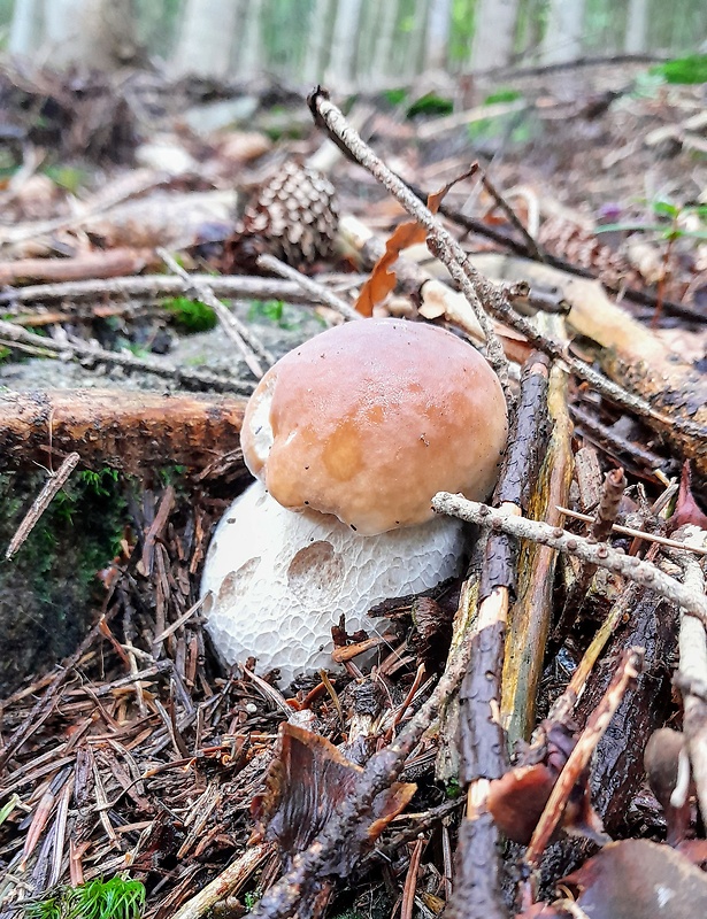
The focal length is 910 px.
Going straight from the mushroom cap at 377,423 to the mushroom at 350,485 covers 16 mm.
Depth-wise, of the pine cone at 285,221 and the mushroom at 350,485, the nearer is the mushroom.
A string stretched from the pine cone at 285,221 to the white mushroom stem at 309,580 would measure 206 mm.
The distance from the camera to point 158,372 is 291 mm.
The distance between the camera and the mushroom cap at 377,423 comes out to 207 mm.
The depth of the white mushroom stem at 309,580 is 238 mm.
